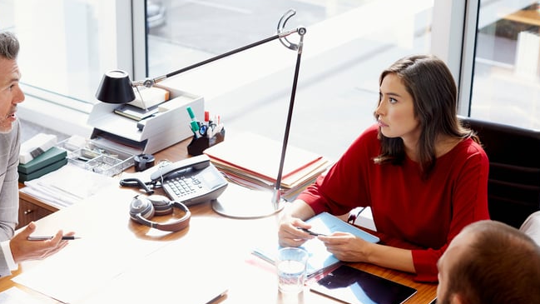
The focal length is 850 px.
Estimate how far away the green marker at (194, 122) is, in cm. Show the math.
Edges: (190, 106), (198, 137)
True size parallel to the image plane ≈ 12.6 cm
Size in pixels = √((198 − 190)² + (137 − 106)²) = 32 px
Depth = focal length × true size / size in pixels = 850 × 12.6 / 32 = 334.7 cm
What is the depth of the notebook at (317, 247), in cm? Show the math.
Edges: (252, 252), (379, 240)
True size parallel to the image plane ≈ 39.8 cm
Size in pixels = √((379 − 252)² + (252 − 240)²) = 128 px
Depth = focal length × true size / size in pixels = 850 × 39.8 / 128 = 264.3 cm
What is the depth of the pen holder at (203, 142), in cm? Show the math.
Edges: (186, 149), (224, 136)
True size parallel to the image plane ≈ 15.7 cm
Size in pixels = √((224 − 186)² + (149 − 136)²) = 40 px
Depth = focal length × true size / size in pixels = 850 × 15.7 / 40 = 333.6 cm
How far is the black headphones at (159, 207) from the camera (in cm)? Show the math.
Edges: (129, 205), (190, 220)
True size parallel to the image plane ≈ 20.6 cm
Size in pixels = √((190 − 129)² + (220 − 205)²) = 63 px
Depth = focal length × true size / size in pixels = 850 × 20.6 / 63 = 277.9 cm
